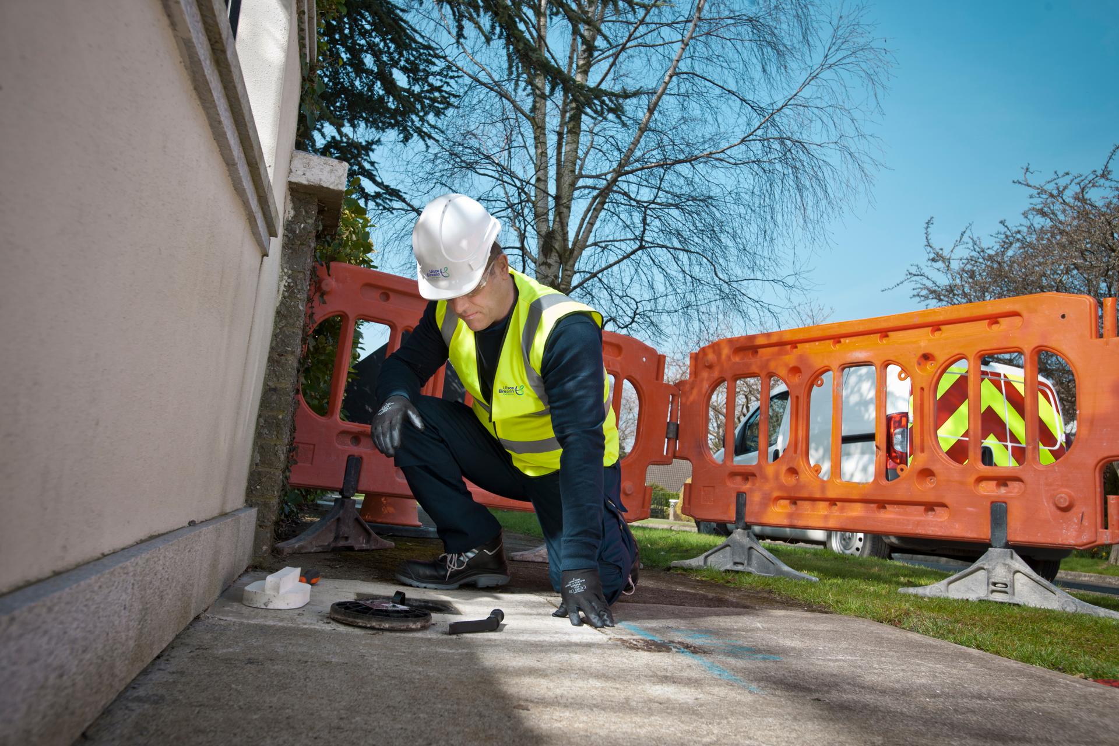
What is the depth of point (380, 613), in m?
2.221
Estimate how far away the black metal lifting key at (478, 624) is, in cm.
226.6
